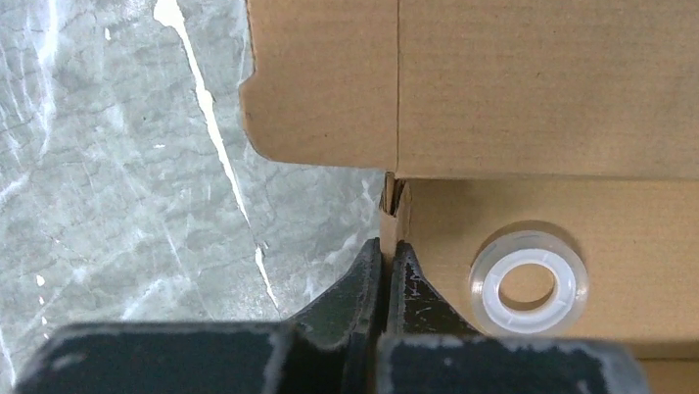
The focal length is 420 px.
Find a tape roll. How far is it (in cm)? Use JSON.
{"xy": [522, 248], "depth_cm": 17.5}
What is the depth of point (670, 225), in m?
0.18
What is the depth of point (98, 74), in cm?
16.4
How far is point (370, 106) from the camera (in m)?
0.10
